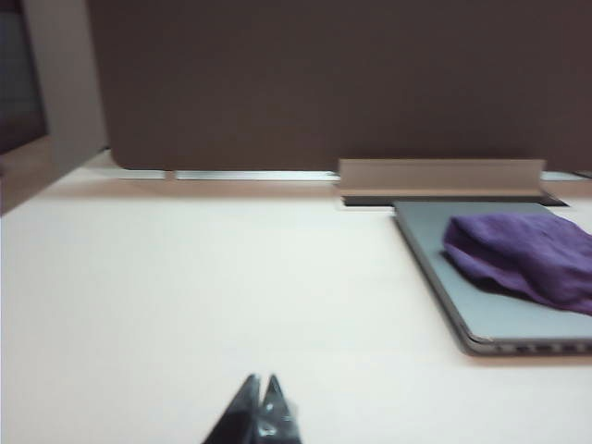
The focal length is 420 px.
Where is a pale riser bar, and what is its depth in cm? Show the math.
Position in the image: (439, 177)
Endpoints: (339, 182), (542, 182)
Size in pixels = 542 - 339 = 203 px
Physical size ~ 38.0 cm
Depth = focal length * physical size / size in pixels = 420 * 38.0 / 203 = 78.6 cm
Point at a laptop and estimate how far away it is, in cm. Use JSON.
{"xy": [435, 251], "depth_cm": 50.6}
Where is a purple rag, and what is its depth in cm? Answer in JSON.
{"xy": [523, 254], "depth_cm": 42.3}
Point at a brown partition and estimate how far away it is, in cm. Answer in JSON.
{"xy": [324, 83], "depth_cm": 74.8}
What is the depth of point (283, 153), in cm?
80.7
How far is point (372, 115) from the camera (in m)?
0.772
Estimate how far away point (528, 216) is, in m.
0.498
